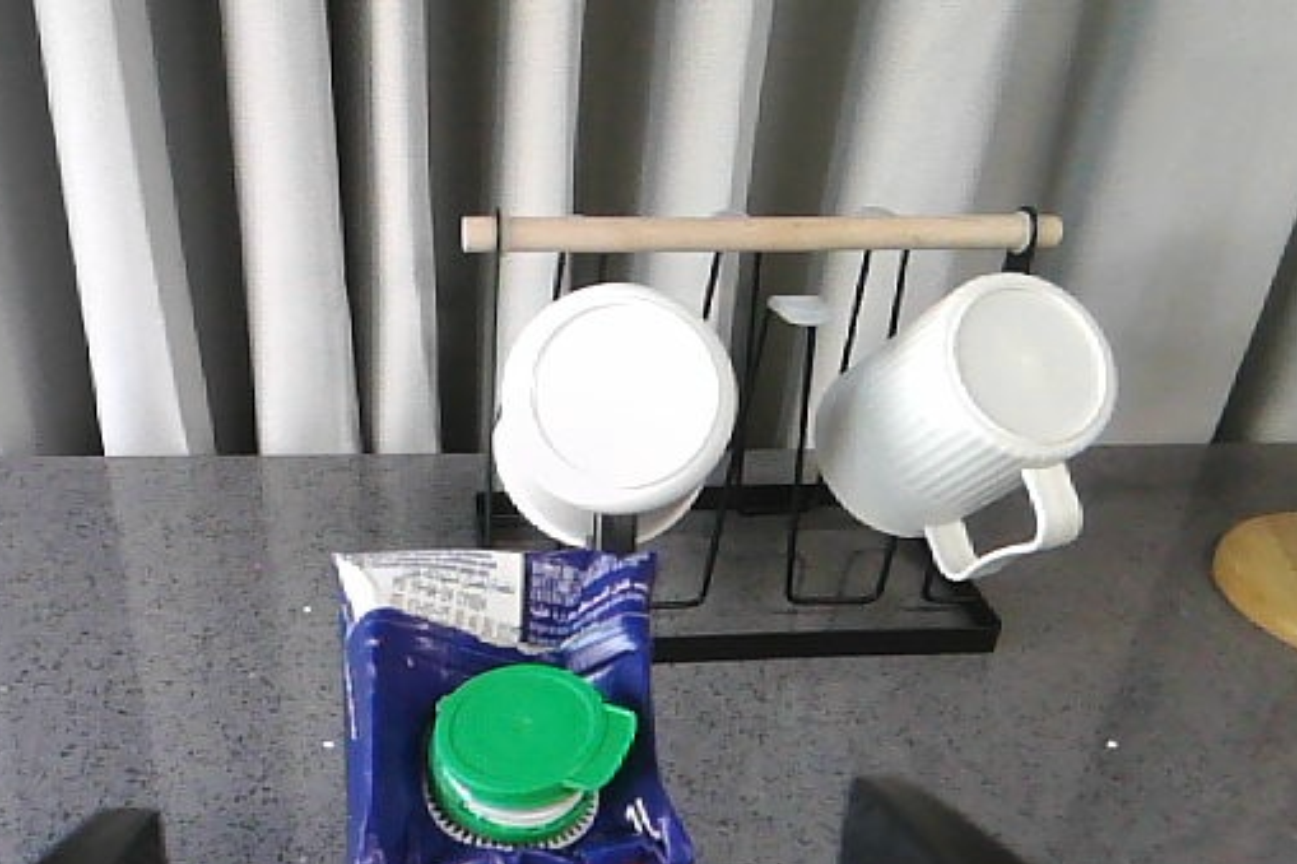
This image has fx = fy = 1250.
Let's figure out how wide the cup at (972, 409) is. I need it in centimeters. About 11.5 centimetres.
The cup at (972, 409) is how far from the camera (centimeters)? Estimated at 45.8 centimetres.
